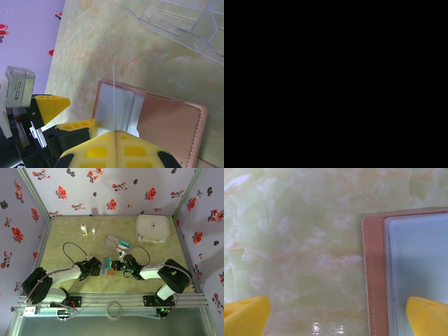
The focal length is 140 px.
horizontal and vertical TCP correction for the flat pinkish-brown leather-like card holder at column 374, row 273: right 28 millimeters and up 6 millimeters
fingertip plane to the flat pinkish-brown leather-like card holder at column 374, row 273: 16 millimeters
